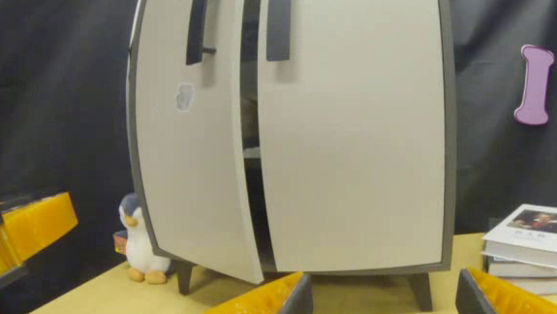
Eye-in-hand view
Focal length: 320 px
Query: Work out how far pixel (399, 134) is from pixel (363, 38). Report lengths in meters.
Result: 0.149 m
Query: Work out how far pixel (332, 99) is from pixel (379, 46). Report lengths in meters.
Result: 0.099 m
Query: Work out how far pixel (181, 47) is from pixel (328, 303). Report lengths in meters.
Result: 0.515 m
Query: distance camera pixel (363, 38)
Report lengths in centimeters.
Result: 35.7 cm
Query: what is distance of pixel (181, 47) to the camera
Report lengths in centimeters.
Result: 37.9 cm
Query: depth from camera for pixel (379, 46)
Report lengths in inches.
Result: 14.0 in
